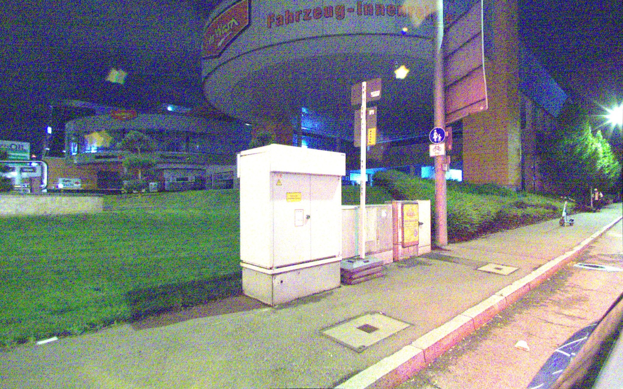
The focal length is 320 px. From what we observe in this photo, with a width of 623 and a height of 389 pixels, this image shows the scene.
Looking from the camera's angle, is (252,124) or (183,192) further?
(252,124)

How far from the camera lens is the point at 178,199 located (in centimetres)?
1124

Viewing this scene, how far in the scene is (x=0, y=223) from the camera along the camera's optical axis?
530 cm

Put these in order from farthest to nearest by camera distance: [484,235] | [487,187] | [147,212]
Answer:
1. [487,187]
2. [484,235]
3. [147,212]

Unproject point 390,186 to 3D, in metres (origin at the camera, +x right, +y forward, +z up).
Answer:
(3.87, 14.94, 0.19)

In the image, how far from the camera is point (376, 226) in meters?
5.96

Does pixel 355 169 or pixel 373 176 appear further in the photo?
pixel 355 169

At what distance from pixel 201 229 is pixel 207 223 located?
1.75 ft

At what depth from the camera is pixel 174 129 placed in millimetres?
48530

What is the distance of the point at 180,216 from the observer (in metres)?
7.84

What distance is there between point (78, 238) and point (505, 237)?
1064 cm

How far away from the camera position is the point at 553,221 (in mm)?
15297

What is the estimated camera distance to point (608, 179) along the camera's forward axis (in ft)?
102

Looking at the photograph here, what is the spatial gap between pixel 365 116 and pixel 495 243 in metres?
5.62

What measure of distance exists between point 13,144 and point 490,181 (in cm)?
6405

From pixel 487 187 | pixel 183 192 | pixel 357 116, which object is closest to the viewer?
pixel 357 116

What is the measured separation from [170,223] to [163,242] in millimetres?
1355

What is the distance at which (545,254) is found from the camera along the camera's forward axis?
23.1 feet

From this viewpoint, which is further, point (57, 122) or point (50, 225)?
point (57, 122)

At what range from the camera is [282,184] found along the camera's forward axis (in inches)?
158

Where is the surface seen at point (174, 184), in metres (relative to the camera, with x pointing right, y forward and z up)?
(-27.05, 65.68, 1.30)

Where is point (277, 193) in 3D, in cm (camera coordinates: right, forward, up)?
(-36, 396, -2)

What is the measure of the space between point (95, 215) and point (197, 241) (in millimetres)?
2155
